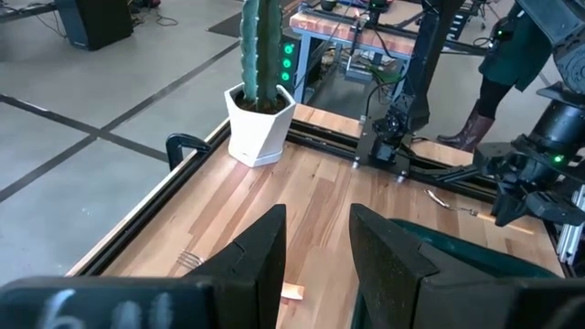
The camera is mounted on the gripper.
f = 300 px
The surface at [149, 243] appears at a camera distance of 0.49 m.
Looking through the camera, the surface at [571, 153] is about 0.40 m away.
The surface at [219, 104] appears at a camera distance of 2.45 m.
